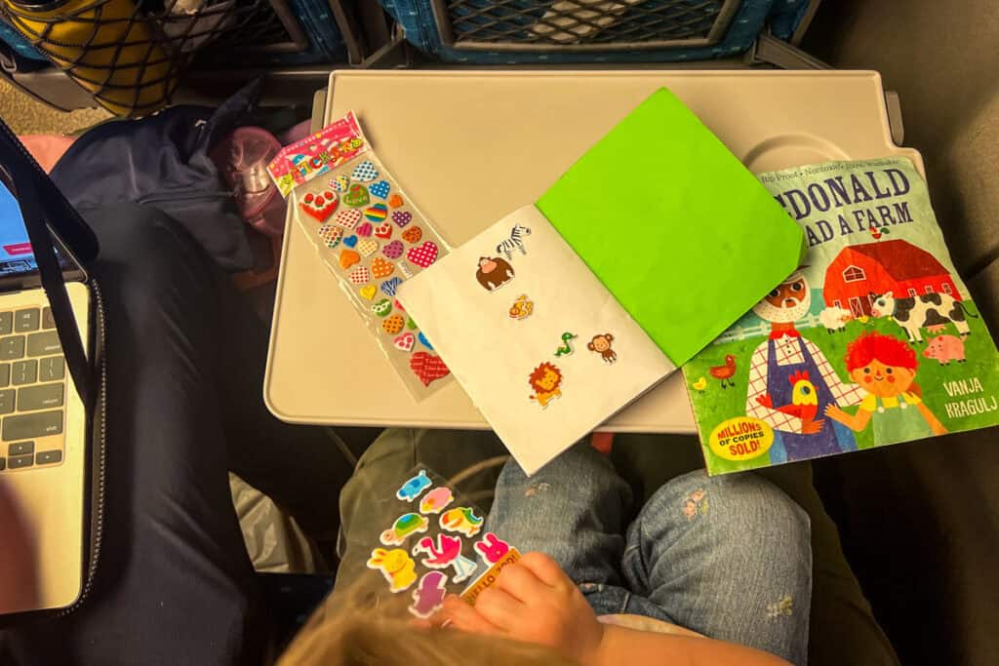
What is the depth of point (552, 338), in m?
0.570
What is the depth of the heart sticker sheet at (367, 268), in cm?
62.3
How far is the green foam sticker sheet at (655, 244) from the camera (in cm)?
58.3
